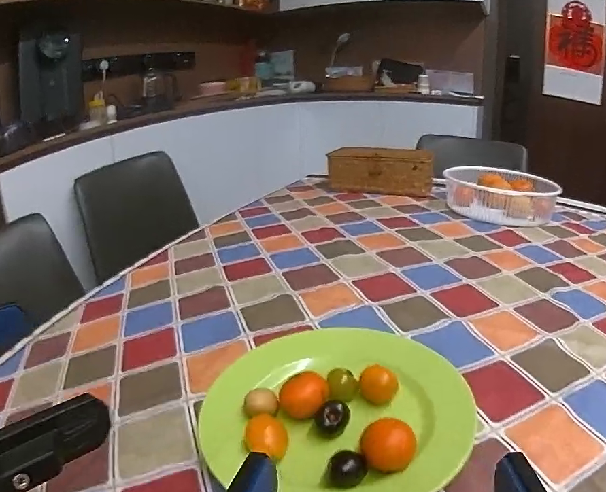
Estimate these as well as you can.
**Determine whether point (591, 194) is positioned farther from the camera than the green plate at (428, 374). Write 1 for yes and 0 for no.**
1

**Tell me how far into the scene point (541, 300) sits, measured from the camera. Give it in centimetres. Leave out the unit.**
47.6

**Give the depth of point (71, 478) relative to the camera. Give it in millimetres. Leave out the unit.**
274

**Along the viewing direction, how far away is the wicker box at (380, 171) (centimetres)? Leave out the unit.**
99.2

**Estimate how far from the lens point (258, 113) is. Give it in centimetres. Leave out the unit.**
182.5

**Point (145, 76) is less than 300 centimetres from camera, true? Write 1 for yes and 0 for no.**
1

